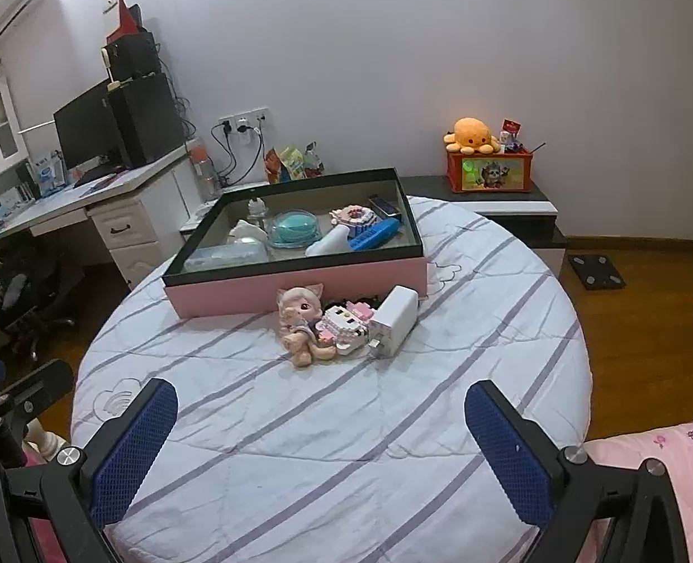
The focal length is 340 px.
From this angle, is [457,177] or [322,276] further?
[457,177]

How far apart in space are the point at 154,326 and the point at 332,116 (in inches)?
48.67

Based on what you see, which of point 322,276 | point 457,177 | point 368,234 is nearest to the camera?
point 322,276

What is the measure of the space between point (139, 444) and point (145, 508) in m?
0.19

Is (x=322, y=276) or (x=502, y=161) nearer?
(x=322, y=276)

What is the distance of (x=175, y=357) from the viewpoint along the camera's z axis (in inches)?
12.45

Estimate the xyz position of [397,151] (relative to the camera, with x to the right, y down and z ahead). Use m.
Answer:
(0.225, -0.553, 1.393)

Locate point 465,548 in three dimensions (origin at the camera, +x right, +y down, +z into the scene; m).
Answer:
(0.076, 0.159, 0.152)

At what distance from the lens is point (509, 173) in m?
1.17

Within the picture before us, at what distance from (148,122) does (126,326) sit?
116.2cm

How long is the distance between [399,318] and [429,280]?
0.10 metres

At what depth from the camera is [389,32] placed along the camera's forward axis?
1088 millimetres

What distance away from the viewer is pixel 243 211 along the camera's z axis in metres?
0.53

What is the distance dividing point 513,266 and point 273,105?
4.299 feet

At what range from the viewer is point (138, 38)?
959 millimetres

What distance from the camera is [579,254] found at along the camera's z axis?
1461 mm

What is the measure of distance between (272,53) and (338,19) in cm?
31.0

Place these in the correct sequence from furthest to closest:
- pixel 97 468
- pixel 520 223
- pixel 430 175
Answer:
pixel 430 175
pixel 520 223
pixel 97 468

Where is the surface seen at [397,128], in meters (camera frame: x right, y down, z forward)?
(0.219, -0.636, 1.332)

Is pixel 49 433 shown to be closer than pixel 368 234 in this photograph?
No

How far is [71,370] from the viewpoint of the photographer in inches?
5.04

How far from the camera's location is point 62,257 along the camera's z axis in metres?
1.90

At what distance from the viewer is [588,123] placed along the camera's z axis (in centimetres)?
114.7
